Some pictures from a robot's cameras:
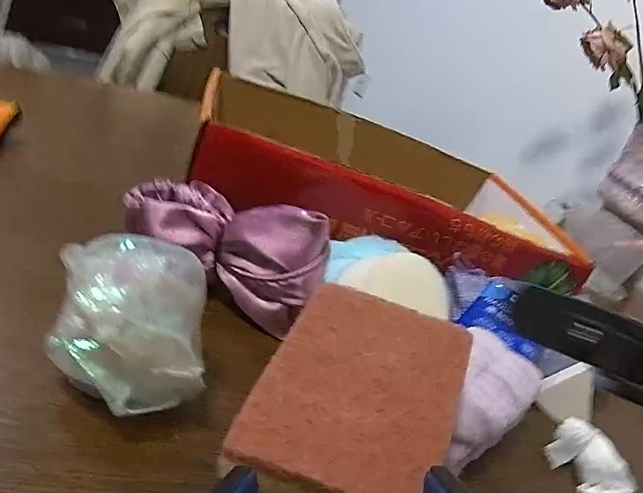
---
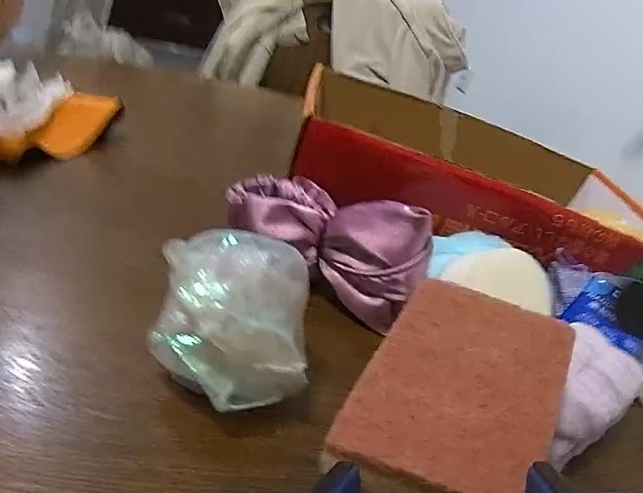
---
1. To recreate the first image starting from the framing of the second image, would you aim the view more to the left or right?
right
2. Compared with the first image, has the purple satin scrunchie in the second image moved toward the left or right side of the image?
right
